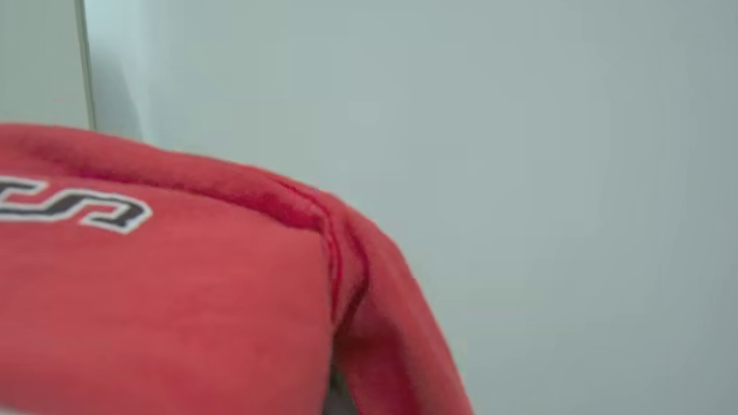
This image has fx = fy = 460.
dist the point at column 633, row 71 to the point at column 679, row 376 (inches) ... 13
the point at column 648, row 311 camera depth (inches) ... 22
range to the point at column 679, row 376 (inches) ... 21
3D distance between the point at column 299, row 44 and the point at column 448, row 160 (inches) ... 11
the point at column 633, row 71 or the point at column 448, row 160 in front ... point at column 633, row 71
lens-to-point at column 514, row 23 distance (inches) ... 22
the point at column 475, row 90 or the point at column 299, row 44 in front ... point at column 475, row 90
